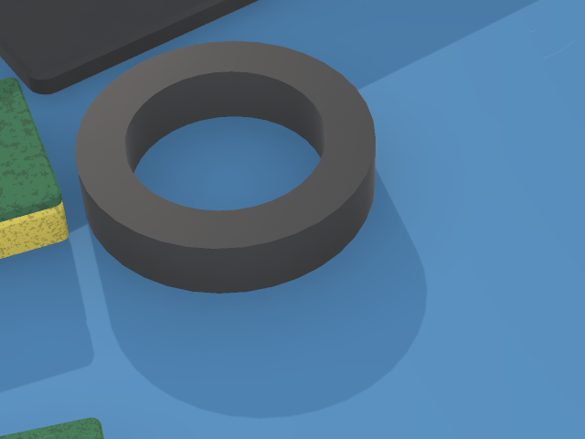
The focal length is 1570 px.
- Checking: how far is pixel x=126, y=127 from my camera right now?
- 59.6 cm
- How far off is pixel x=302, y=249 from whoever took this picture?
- 56.3 cm
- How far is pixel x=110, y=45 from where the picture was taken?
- 64.8 cm
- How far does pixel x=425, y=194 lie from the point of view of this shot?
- 60.0 cm
